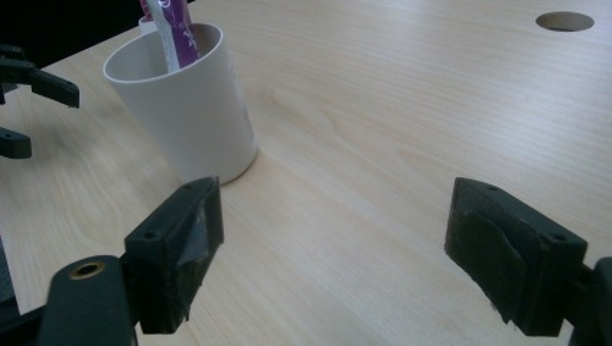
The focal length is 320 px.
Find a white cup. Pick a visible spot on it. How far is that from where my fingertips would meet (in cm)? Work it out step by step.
Where the fingertips would meet: pixel (330, 191), depth ≈ 11.2 cm
White cup: pixel (185, 104), depth ≈ 18.5 cm
Forward = object depth - fingertip depth = 18.5 - 11.2 = 7.3 cm
Right of the fingertips ≈ -8.0 cm
Down from the fingertips ≈ -4.7 cm
Distance = √(forward² + right² + down²) = √(7.3² + (-8.0)² + (-4.7)²) = 11.8 cm
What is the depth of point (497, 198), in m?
0.08
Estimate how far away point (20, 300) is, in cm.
20.4
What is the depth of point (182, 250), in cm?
7.1
